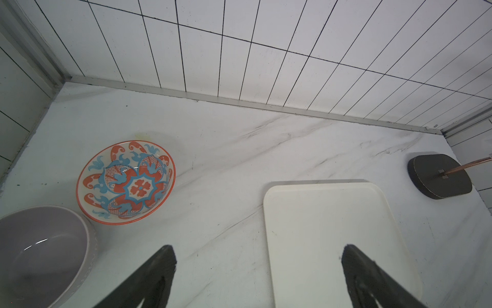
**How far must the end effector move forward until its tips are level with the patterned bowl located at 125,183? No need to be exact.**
Roughly 0.17 m.

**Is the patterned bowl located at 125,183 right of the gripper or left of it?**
Left.

